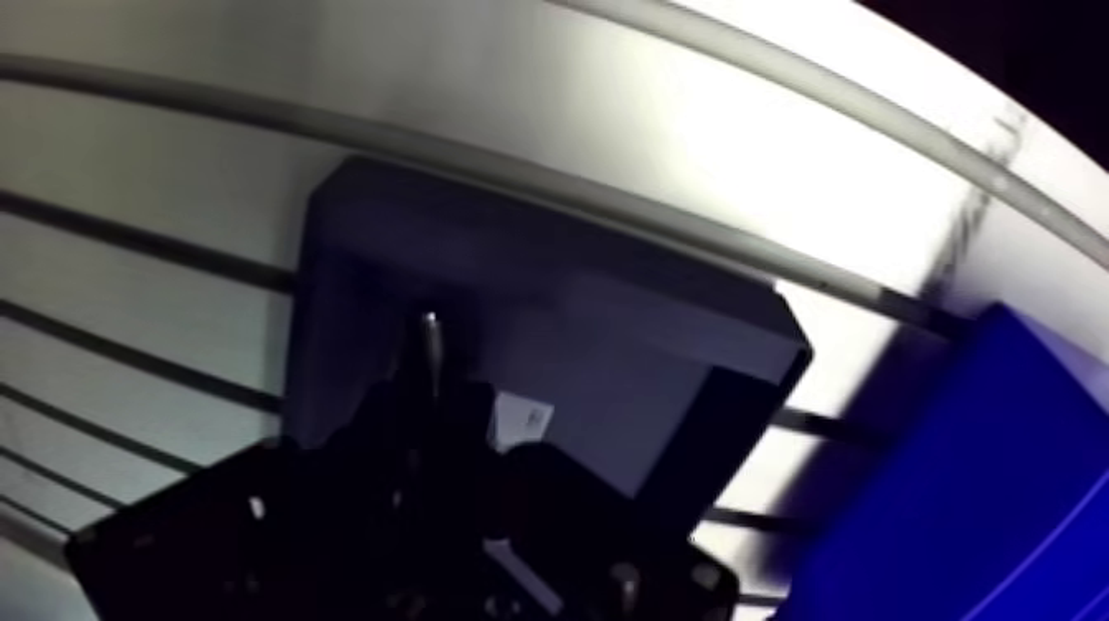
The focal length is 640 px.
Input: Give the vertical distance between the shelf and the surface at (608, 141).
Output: approx. 0.0 cm
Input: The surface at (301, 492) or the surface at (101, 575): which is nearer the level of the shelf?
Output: the surface at (301, 492)
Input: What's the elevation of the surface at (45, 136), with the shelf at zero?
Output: approx. 0.0 cm
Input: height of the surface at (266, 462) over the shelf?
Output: approx. 6.7 cm
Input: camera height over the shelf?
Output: approx. 15.4 cm
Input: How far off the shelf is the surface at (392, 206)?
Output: approx. 2.7 cm
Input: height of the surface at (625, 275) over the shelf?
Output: approx. 2.7 cm
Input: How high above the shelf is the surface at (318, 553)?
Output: approx. 9.5 cm
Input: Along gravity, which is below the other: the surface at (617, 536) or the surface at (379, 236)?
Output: the surface at (379, 236)
